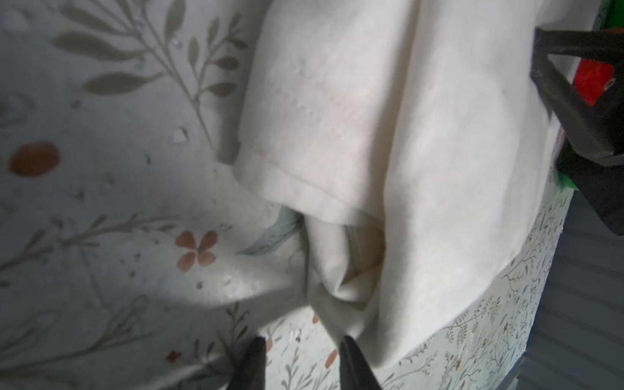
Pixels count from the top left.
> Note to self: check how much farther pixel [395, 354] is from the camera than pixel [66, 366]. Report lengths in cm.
~2.8 cm
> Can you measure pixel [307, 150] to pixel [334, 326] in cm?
~6.3 cm
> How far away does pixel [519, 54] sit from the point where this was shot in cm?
~9.2 cm
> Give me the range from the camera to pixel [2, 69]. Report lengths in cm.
~4.4 cm
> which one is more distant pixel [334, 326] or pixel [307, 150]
pixel [334, 326]
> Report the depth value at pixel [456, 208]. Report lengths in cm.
~8.1 cm
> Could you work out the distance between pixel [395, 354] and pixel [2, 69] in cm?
~11.7 cm
